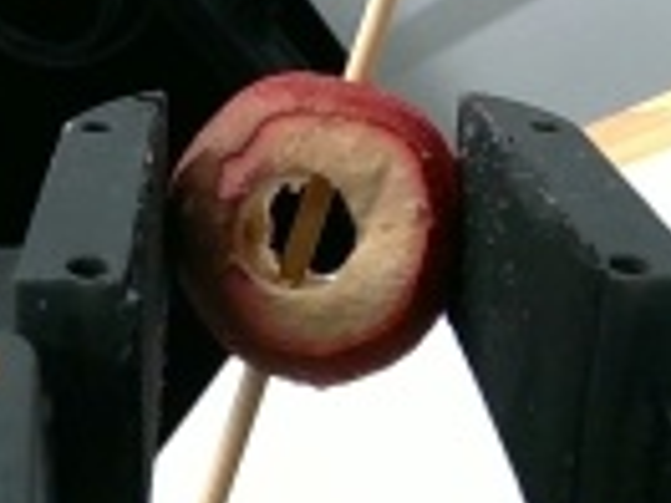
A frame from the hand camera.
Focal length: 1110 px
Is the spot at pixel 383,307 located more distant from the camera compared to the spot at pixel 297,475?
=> no
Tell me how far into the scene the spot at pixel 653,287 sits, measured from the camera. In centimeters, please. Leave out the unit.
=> 7.7
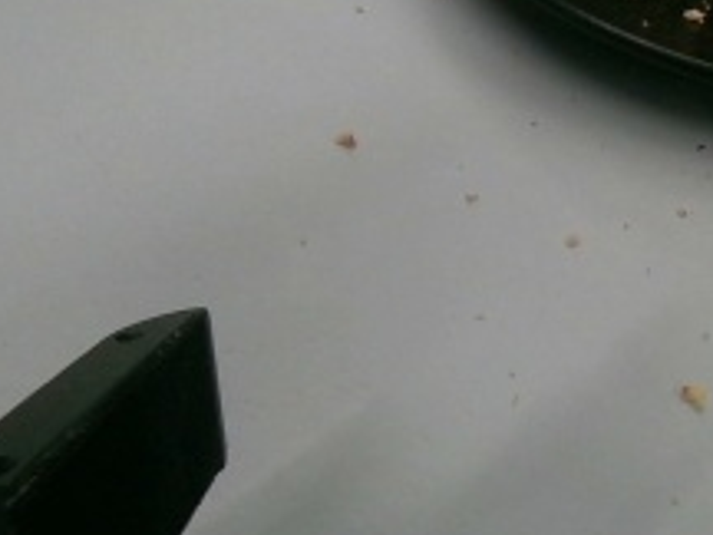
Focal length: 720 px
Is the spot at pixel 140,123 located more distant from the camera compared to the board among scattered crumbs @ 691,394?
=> yes
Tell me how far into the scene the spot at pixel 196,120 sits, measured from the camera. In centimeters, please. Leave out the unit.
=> 17.3
